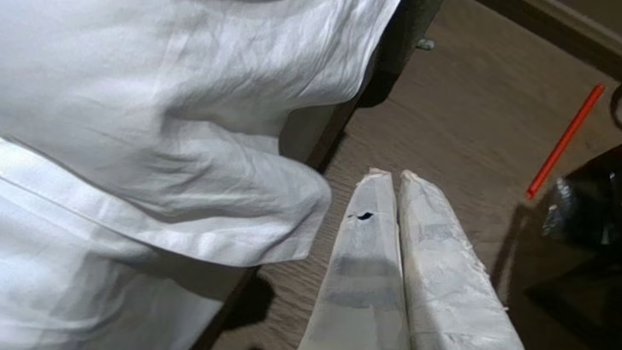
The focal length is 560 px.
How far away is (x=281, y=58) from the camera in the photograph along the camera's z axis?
0.272m

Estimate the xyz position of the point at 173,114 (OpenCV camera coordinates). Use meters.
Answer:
(-0.058, -0.025, 0.239)

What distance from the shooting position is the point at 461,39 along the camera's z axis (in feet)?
3.067

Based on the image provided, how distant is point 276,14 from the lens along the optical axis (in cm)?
27.3

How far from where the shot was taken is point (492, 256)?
83.3 cm

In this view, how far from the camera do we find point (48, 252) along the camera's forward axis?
0.258 metres

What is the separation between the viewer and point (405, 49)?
0.695 meters

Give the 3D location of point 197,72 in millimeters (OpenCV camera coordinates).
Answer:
(-48, -43, 237)

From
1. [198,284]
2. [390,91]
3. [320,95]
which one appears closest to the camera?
[320,95]

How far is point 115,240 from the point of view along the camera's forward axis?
0.274 meters

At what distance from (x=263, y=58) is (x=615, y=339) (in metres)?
0.790

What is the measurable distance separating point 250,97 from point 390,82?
2.109 ft

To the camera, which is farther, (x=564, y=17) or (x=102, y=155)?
(x=564, y=17)

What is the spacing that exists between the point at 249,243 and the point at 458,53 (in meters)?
0.726

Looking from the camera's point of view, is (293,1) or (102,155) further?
(293,1)

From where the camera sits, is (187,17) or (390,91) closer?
(187,17)

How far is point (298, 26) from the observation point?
11.06 inches

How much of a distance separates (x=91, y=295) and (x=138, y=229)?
0.129ft

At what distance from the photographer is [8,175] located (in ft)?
0.838

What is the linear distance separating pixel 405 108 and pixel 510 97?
17.9 cm

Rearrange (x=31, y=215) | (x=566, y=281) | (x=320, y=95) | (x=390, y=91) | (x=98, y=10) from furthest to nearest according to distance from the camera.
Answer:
(x=390, y=91) → (x=566, y=281) → (x=320, y=95) → (x=31, y=215) → (x=98, y=10)

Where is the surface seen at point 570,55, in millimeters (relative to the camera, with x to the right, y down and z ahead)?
(443, -204, 929)

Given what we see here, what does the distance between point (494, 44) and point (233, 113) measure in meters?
0.770
